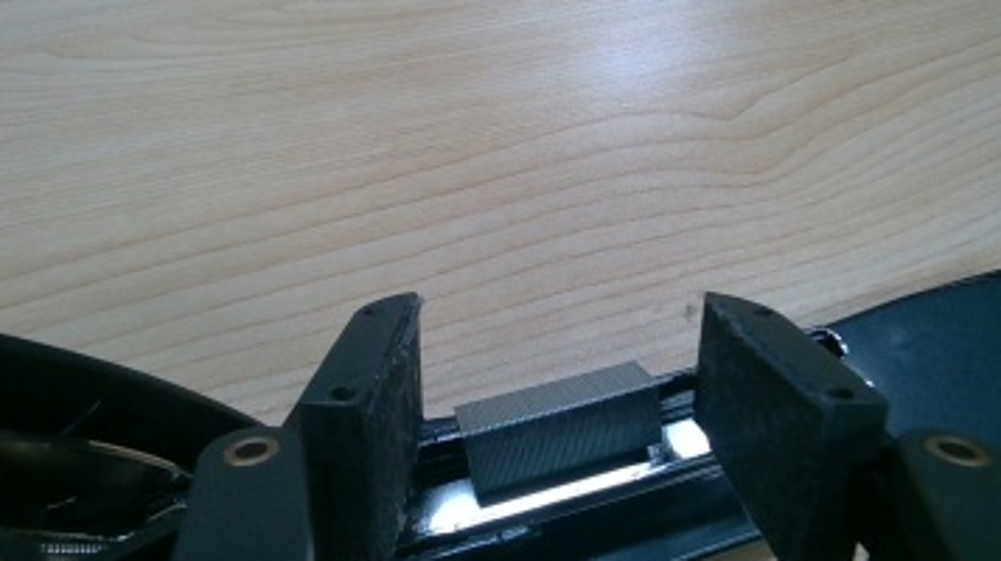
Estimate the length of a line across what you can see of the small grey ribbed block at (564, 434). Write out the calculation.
True span ≈ 1.8 cm
Edge pixels: (550, 382), (577, 477)
Span in the image = √((577 - 550)² + (477 - 382)²) = 99 px
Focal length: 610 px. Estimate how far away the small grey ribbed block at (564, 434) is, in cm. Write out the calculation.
Depth = focal length × true span / span in the image = 610 × 1.8 / 99 = 11.1 cm
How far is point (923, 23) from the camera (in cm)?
23.0
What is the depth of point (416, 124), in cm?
20.3
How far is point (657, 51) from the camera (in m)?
0.221
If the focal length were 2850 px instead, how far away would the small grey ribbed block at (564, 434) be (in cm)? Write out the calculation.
Depth = focal length × true span / span in the image = 2850 × 1.8 / 99 = 51.8 cm
